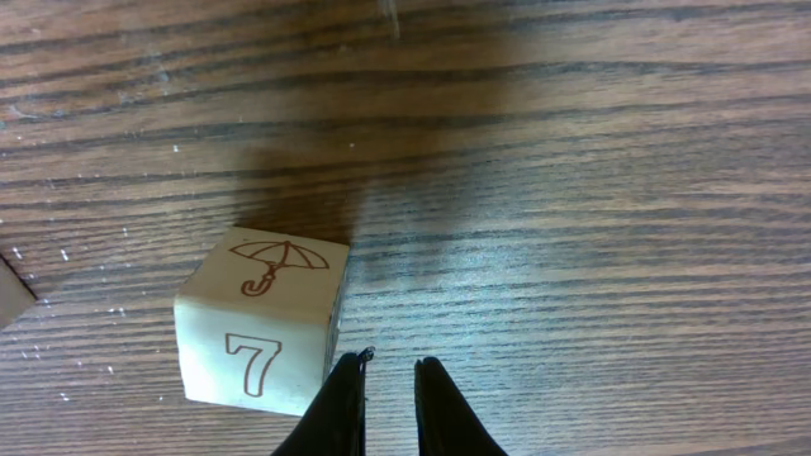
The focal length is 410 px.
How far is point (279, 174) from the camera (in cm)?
9.8
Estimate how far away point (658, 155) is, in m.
0.09
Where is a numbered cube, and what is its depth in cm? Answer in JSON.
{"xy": [257, 302], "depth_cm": 8.2}
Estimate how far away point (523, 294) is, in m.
0.11
